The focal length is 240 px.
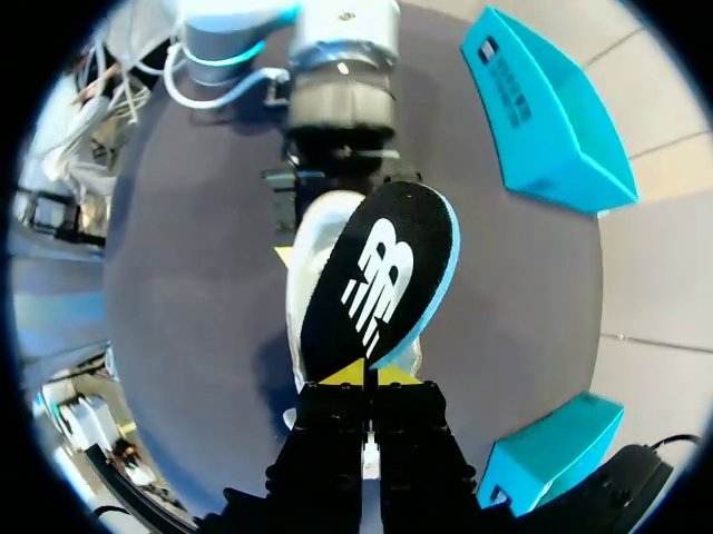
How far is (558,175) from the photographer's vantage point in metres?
0.21

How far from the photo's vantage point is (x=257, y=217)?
0.773ft

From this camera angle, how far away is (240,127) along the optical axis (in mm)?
230

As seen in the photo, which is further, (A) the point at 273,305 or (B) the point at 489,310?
(B) the point at 489,310

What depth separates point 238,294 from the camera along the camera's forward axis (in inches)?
9.08

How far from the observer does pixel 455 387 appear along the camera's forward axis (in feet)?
0.88

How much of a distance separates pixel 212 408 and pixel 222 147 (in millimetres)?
343

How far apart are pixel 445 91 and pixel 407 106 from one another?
88 millimetres

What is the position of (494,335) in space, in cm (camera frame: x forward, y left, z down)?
(28.0, -16.6, 8.4)

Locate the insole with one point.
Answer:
[379, 279]

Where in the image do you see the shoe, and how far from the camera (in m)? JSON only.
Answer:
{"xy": [299, 302], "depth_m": 0.162}

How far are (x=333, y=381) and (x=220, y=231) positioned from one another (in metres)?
0.23

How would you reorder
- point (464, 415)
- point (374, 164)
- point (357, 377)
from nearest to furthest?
point (357, 377), point (374, 164), point (464, 415)

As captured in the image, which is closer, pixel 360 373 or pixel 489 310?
pixel 360 373

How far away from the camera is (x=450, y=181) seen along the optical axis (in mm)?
274

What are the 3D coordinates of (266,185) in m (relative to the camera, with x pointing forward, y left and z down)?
(0.237, 0.121, -0.102)

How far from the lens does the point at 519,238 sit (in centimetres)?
29.1

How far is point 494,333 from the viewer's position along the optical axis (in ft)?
0.92

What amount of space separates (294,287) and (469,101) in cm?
38.6
